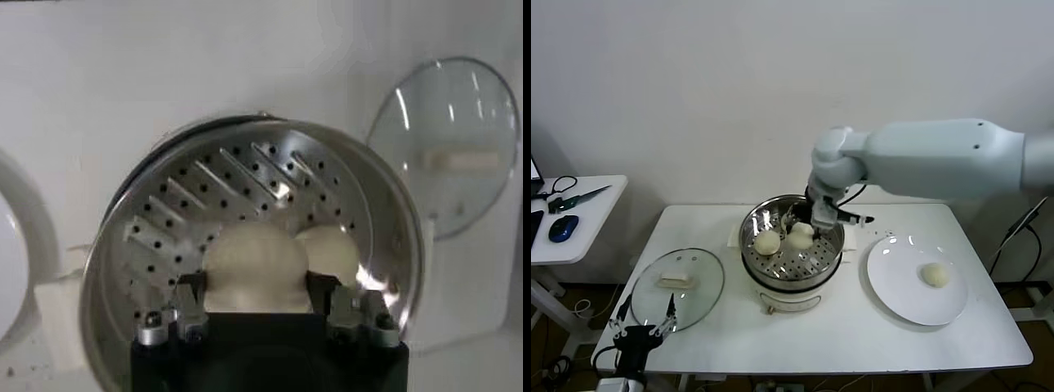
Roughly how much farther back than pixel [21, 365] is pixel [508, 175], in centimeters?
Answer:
16.6
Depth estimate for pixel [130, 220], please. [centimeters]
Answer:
30.7
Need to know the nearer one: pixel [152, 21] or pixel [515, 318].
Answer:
pixel [152, 21]
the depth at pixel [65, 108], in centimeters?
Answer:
39.5
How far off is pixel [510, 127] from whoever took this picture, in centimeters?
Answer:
59.7
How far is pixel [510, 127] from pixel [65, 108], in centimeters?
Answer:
67.1
